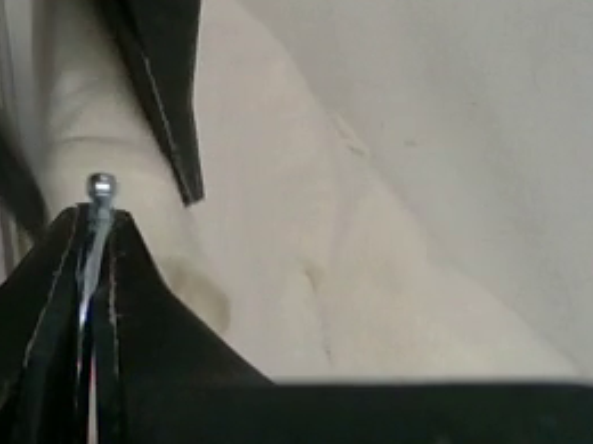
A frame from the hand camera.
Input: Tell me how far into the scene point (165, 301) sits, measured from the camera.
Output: 0.101 meters
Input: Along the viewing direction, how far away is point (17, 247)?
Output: 0.520 meters
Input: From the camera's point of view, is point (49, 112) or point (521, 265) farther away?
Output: Point (521, 265)
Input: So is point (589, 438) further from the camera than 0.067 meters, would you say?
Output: Nope
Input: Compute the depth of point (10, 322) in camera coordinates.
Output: 0.091 meters
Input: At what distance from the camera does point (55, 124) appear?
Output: 0.201 meters
